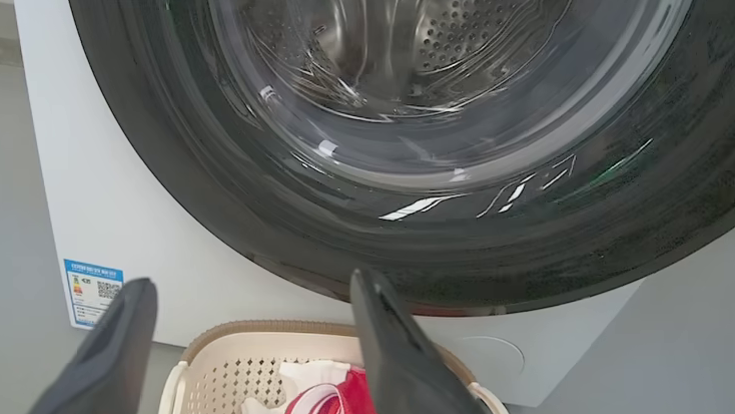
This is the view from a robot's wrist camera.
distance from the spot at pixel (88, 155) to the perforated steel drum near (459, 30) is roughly 32 cm
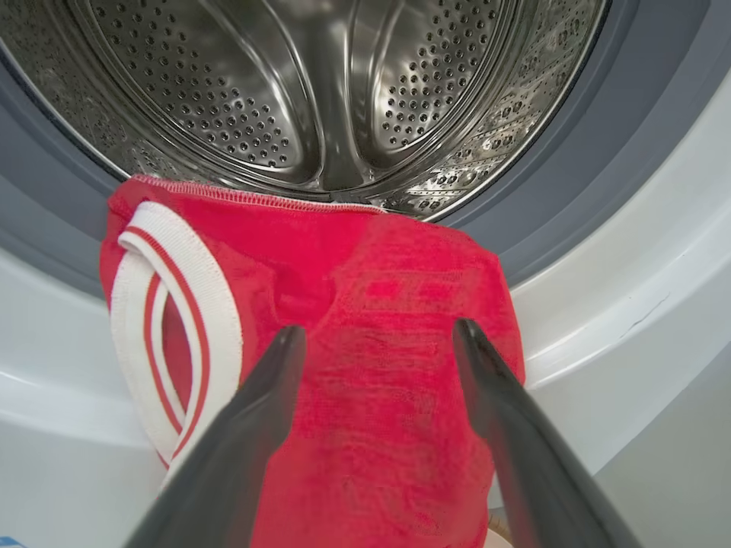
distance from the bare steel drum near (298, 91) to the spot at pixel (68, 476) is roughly 38 cm
